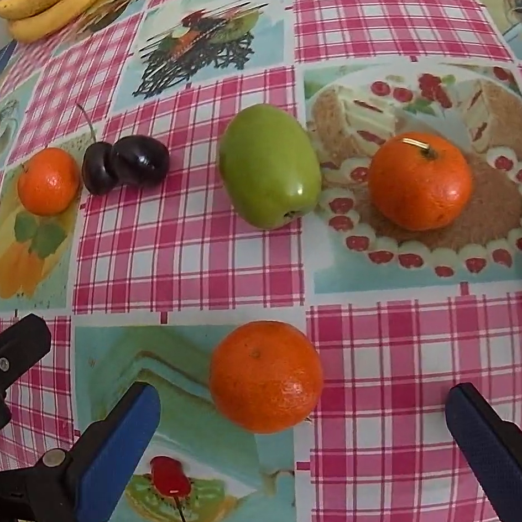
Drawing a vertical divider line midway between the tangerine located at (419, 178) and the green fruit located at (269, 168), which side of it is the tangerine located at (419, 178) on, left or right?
right
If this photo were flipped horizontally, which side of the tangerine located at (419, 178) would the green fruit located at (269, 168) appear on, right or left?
right
